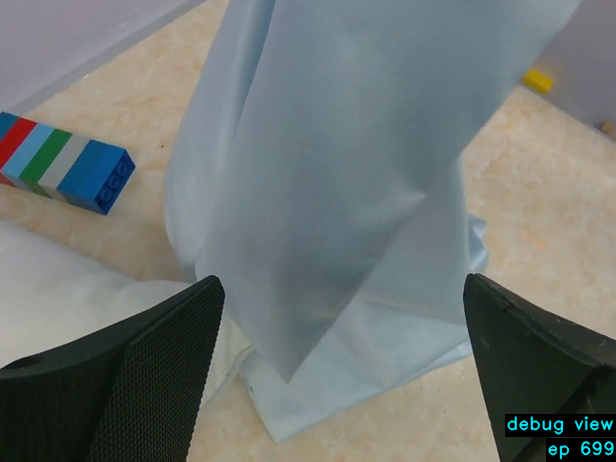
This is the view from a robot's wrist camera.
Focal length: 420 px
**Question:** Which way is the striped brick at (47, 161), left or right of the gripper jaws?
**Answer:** Left

